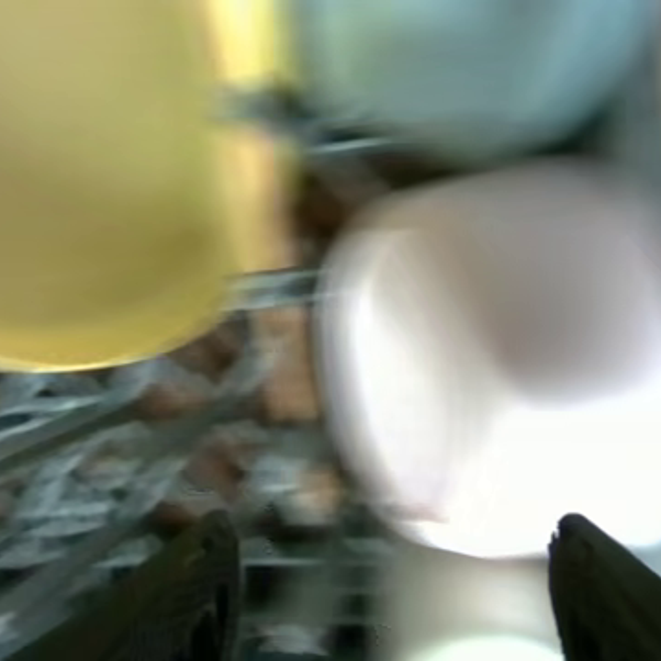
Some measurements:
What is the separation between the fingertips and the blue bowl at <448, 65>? It's 7.5 in.
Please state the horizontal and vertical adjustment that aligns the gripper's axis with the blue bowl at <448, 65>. It's 0.8 in right and 2.5 in up in the gripper's frame.
